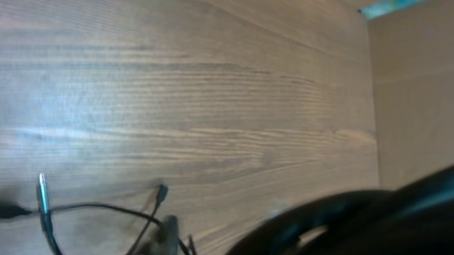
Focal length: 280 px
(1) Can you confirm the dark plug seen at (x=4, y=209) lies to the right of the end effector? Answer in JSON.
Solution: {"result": false}
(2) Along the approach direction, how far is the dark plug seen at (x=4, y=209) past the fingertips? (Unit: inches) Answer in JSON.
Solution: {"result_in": 6}
